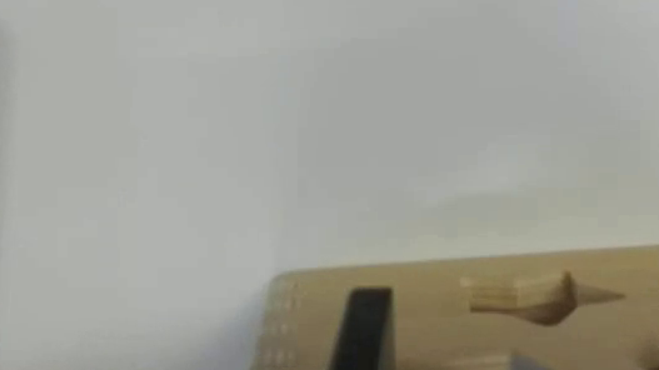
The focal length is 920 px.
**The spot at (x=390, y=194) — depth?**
It's 273 millimeters away.

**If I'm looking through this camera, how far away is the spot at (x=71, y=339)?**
280 millimeters or so.

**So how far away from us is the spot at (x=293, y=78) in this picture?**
267 millimeters from the camera.

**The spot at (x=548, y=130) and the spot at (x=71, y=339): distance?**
They're about 153 millimeters apart.

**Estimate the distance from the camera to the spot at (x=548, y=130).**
That's 269 millimeters.

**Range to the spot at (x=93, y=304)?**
It's 278 millimeters away.

